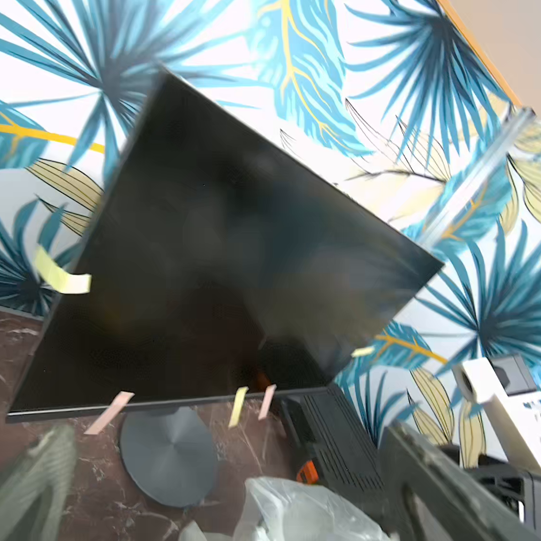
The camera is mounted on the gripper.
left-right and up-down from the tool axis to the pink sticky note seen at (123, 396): 12.8 cm left, then 24.3 cm down
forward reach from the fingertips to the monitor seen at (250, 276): 25.8 cm
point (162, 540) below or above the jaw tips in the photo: below
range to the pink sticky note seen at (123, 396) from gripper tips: 35.3 cm
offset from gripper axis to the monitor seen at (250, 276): 2.9 cm right, then 10.3 cm down
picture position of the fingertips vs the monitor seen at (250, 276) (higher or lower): lower
